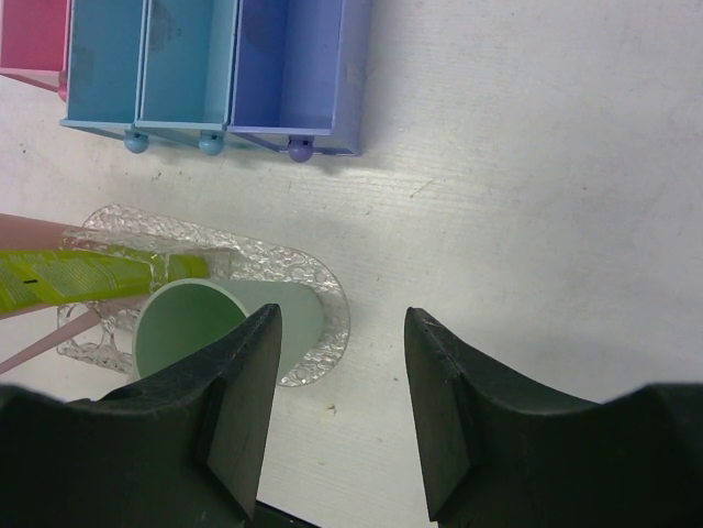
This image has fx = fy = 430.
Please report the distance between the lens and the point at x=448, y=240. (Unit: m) About 0.32 metres
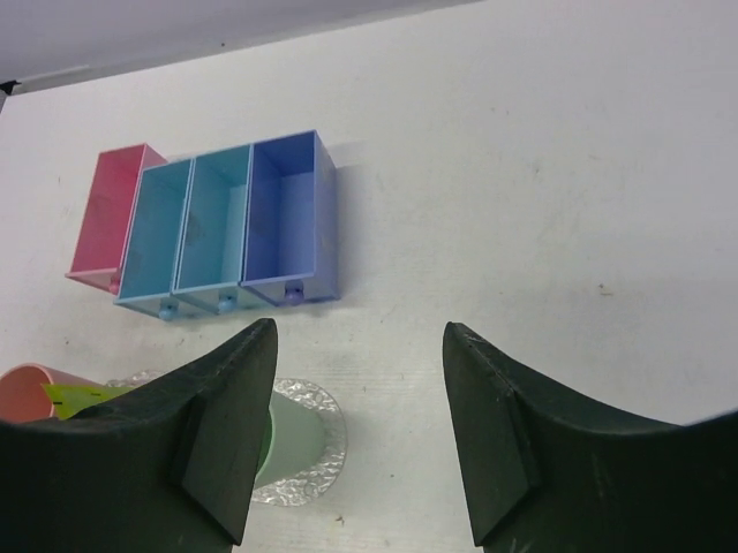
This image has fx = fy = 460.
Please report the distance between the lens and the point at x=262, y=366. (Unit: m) About 0.13 metres
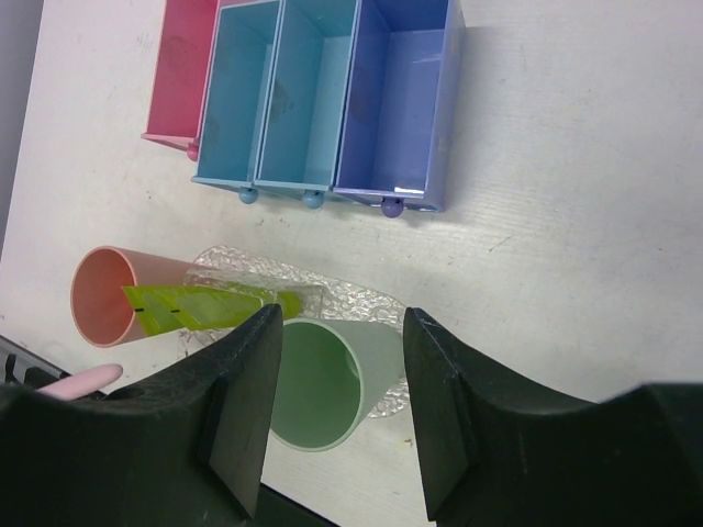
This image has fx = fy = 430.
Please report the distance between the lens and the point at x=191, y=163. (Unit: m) About 0.51 metres
